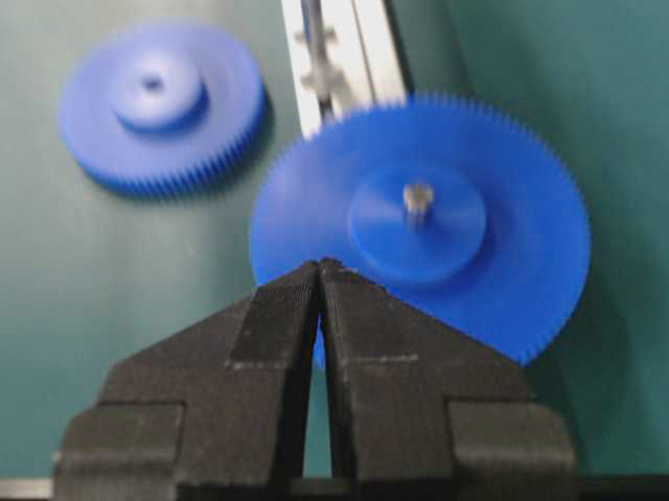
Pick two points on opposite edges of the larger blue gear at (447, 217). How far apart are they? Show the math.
True size ≈ 14.7 cm
Edge pixels: (275, 165), (589, 261)
Size in pixels = √((589 − 275)² + (261 − 165)²) = 328 px
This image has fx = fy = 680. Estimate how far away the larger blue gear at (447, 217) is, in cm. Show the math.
Distance from the camera = focal length × true size / size in pixels = 680 × 14.7 / 328 = 30.5 cm
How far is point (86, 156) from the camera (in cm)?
38.1
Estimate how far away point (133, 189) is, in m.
0.378
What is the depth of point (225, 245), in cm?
36.4
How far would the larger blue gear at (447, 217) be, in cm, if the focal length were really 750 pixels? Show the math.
Distance from the camera = focal length × true size / size in pixels = 750 × 14.7 / 328 = 33.6 cm
